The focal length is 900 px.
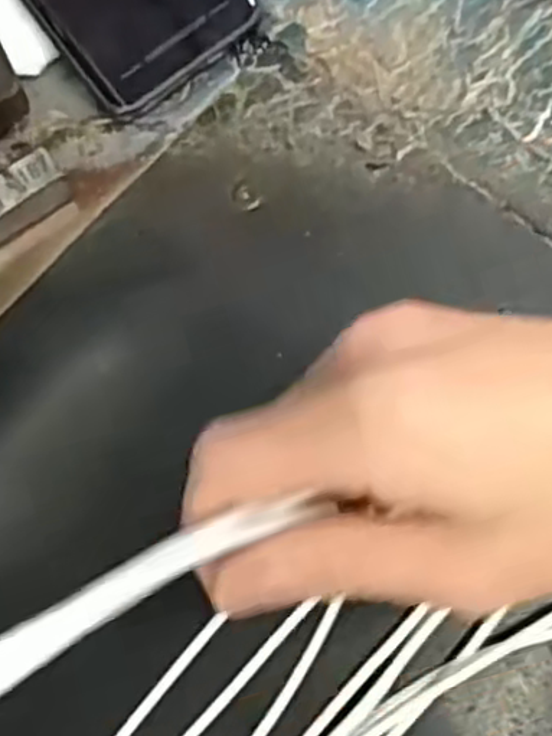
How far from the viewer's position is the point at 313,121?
353 millimetres

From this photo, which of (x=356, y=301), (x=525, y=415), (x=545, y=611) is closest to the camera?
(x=525, y=415)

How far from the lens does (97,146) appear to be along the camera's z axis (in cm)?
35.1

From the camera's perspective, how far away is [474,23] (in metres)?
0.365

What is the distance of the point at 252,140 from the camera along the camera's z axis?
352mm

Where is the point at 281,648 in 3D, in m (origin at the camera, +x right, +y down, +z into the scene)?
(0.002, 0.093, 0.294)

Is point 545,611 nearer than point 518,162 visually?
Yes

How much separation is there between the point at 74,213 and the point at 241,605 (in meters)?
0.186

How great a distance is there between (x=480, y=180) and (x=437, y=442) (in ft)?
0.601

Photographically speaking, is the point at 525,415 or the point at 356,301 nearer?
the point at 525,415

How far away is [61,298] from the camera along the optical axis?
0.343m

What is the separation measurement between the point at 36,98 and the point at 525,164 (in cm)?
19.1

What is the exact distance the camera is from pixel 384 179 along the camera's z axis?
1.136 feet

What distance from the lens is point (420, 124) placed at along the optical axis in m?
0.352

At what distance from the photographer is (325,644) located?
0.293m

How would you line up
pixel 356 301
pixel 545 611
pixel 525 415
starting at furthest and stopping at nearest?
pixel 356 301 → pixel 545 611 → pixel 525 415

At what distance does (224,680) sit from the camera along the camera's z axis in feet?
0.961

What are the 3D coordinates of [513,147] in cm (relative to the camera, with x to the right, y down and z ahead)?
(9.1, -8.4, 34.8)

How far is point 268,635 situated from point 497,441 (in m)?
0.137

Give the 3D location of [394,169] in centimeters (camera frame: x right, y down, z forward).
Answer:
(4.5, -7.6, 34.8)

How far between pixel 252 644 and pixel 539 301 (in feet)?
0.534

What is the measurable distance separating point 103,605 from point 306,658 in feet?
0.335
